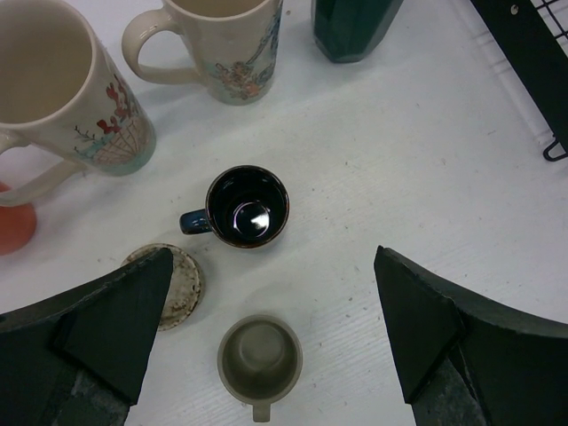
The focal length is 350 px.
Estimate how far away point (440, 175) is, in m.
0.349
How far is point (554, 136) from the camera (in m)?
0.337
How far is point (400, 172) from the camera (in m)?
0.348
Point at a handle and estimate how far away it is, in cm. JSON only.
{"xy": [148, 22], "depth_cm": 23.3}
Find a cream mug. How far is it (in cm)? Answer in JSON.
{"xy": [229, 35], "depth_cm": 23.8}
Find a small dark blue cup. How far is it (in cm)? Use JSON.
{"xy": [245, 212], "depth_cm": 32.9}
